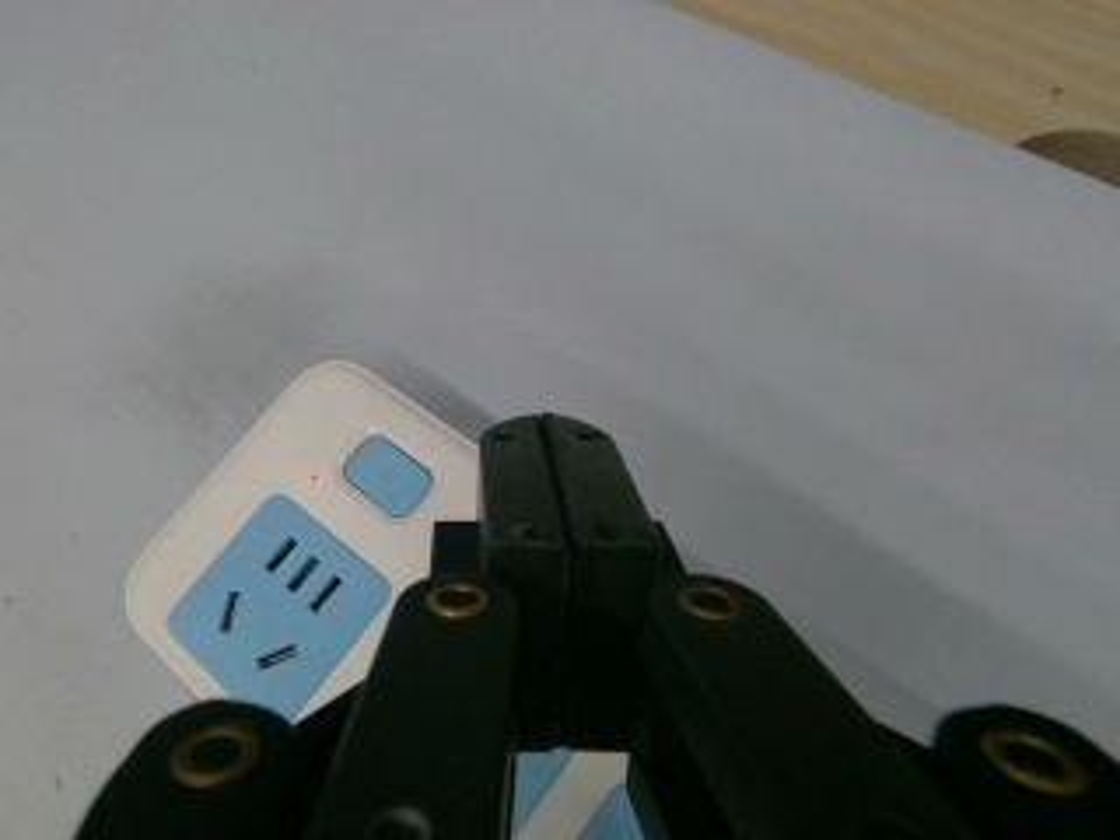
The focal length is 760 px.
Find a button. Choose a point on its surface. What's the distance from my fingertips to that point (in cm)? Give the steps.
Where the fingertips would meet: at (521, 464), depth: about 11.2 cm
Button: at (386, 474), depth: about 15.1 cm
Ahead = object depth - fingertip depth = 15.1 - 11.2 = 3.9 cm
Right of the fingertips: about -2.4 cm
Down from the fingertips: about 0.4 cm
Distance = sqrt(ahead^2 + right^2 + down^2) = sqrt(3.9^2 + (-2.4)^2 + 0.4^2) = 4.6 cm
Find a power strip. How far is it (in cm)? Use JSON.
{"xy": [285, 558], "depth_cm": 14.8}
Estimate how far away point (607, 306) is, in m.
0.189
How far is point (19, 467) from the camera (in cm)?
20.4
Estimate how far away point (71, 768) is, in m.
0.169
